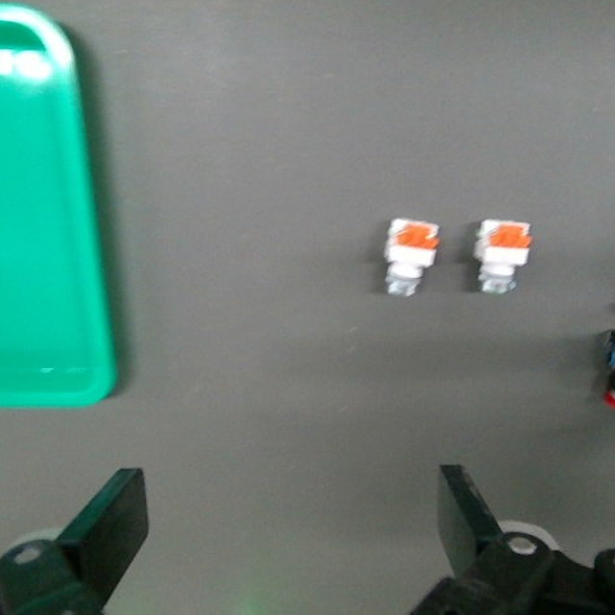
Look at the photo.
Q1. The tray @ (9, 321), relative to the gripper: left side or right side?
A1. left

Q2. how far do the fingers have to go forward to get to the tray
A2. 0.305 m

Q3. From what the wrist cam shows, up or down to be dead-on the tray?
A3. up

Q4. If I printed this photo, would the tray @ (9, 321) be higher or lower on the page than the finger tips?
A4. higher

